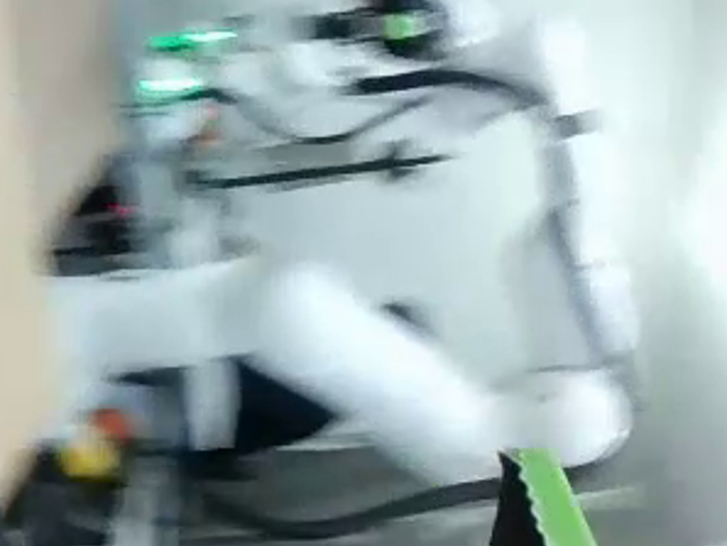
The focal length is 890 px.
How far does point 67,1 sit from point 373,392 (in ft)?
1.692

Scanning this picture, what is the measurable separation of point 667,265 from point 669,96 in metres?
0.781

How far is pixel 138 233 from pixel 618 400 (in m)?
1.311

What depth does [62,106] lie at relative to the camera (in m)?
0.778

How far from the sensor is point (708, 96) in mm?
3440

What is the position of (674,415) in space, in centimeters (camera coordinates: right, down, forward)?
(138.5, 62.4, 375.3)

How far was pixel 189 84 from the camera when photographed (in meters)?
1.995

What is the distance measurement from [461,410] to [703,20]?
2994 mm

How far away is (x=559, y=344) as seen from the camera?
100.8 cm

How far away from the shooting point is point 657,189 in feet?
12.621

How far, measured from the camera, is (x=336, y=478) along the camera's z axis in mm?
3664

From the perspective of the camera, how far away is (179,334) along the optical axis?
0.921m

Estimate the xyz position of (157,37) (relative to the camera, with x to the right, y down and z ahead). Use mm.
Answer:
(-480, -560, 2019)

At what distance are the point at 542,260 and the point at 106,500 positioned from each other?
653 mm

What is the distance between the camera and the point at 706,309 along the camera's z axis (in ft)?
11.569

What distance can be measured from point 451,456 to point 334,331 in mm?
214

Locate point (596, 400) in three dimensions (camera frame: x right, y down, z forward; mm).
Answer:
(265, 143, 978)

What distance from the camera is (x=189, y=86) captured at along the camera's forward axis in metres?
1.987
